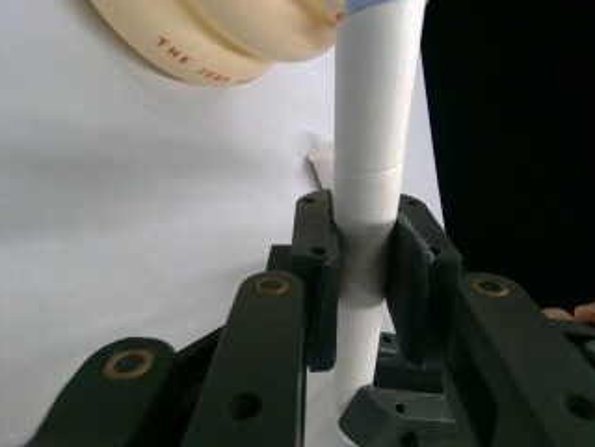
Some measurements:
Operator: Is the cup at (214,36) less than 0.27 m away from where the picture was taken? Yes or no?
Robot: yes
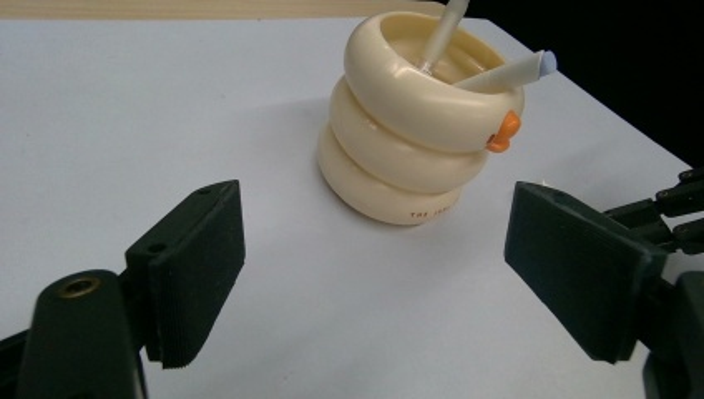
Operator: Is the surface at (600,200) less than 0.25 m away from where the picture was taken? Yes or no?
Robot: no
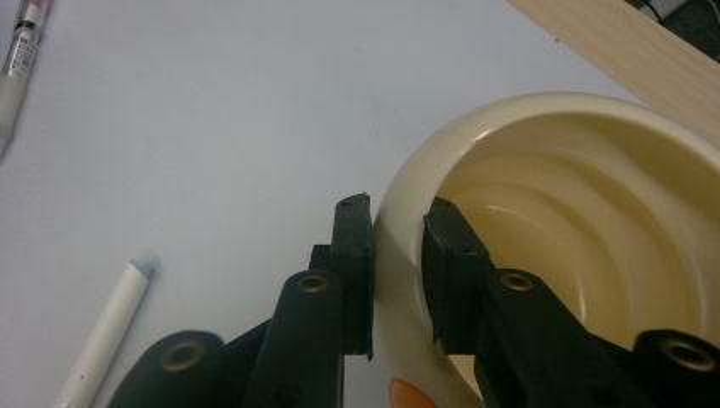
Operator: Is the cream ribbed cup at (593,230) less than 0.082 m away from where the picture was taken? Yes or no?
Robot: no
